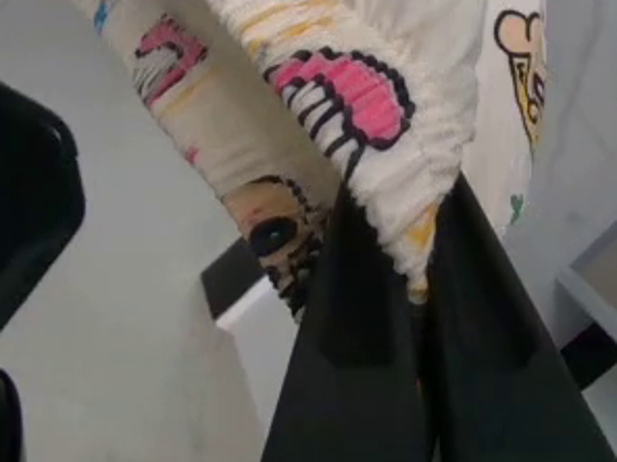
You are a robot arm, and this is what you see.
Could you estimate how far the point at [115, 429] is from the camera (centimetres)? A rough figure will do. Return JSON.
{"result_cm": 110}
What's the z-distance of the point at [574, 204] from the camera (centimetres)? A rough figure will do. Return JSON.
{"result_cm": 112}
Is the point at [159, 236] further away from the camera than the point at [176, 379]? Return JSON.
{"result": false}
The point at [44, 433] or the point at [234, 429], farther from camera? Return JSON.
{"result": "point at [234, 429]"}
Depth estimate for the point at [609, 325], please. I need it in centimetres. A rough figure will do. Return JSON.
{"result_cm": 116}
